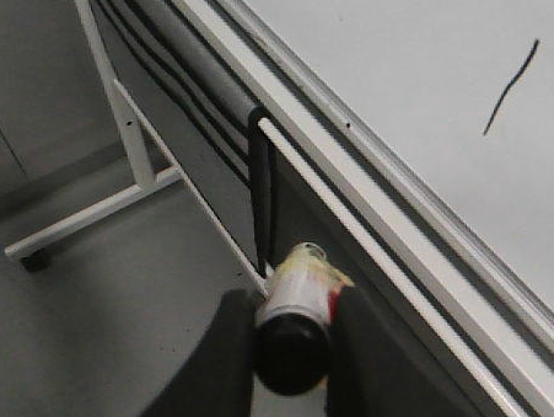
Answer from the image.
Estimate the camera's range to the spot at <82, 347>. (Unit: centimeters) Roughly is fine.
118 cm
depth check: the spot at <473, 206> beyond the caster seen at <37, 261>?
no
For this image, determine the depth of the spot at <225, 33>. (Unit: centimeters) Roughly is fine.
46 cm
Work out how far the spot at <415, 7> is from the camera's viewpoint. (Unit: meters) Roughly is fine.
0.26 m
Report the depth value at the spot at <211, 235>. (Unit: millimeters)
1304 mm
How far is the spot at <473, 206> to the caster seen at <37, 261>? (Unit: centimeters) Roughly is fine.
114 cm
